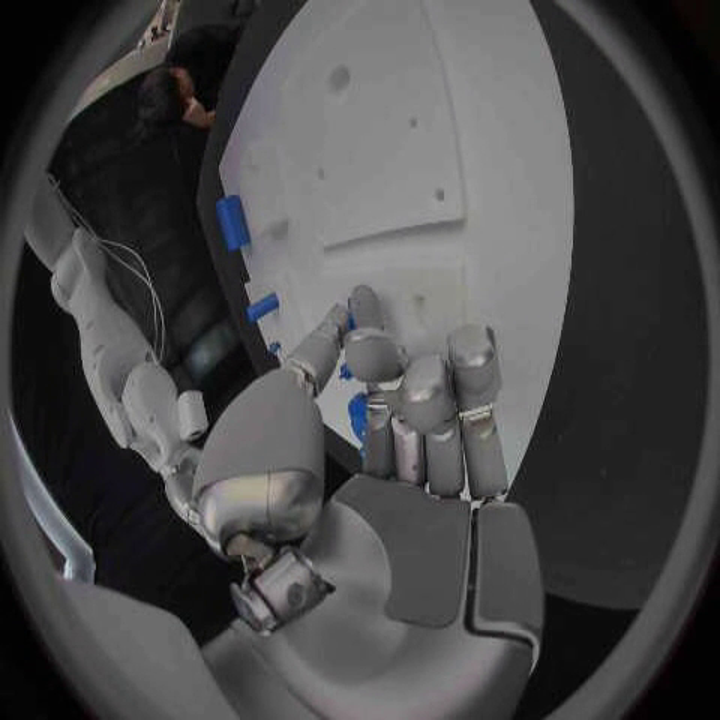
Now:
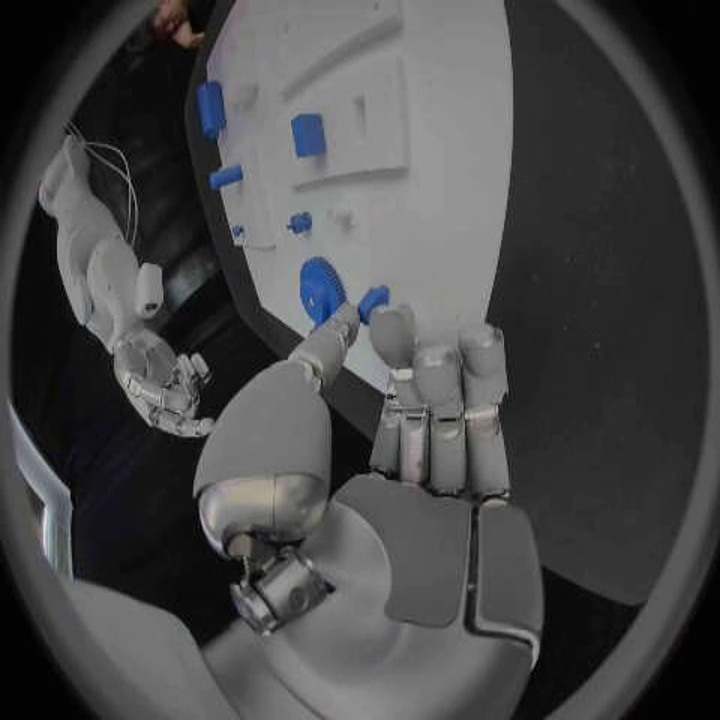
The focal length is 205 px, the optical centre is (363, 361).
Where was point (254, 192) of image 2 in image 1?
[291, 316]
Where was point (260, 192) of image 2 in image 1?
[299, 320]
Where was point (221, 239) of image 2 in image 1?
[247, 328]
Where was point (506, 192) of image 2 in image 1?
[545, 384]
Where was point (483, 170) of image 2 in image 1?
[529, 368]
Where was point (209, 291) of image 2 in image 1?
[231, 361]
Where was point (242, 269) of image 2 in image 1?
[273, 362]
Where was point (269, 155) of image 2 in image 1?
[307, 290]
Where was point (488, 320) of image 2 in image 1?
[521, 457]
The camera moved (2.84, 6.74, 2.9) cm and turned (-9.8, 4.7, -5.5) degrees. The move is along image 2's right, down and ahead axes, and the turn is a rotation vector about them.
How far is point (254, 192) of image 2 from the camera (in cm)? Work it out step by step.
In image 1: (291, 316)
Lens distortion: too large to triangulate
Depth ≈ 18.3 cm
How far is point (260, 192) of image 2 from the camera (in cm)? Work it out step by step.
In image 1: (299, 320)
Lens distortion: too large to triangulate
Depth ≈ 18.1 cm
